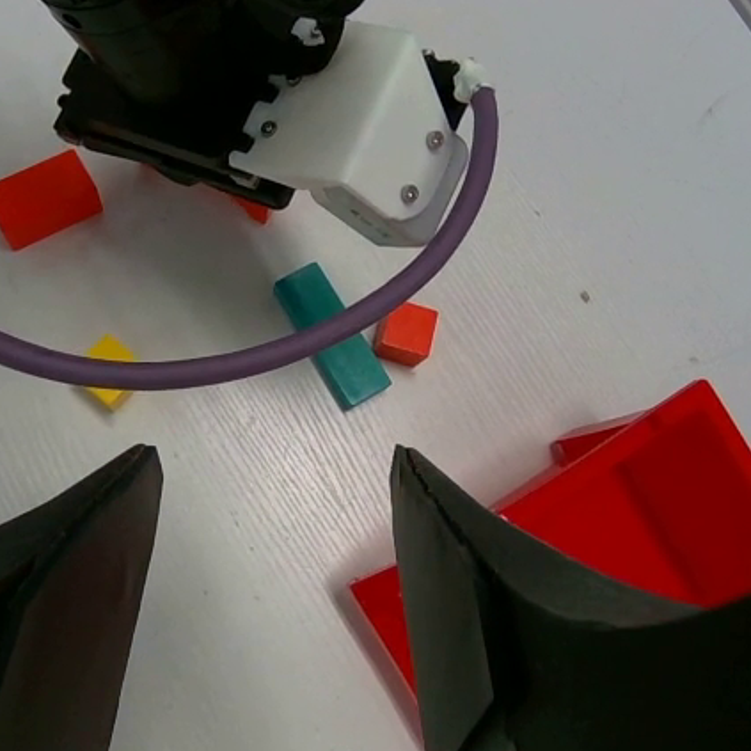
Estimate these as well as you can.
- If the gripper drifted off the red block near (x=48, y=197) and ended up over the teal bar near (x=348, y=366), which way did it drift, right or left?
= right
- If the photo is flipped horizontally, on which side of the red block near (x=48, y=197) would the teal bar appear: left or right?
= left
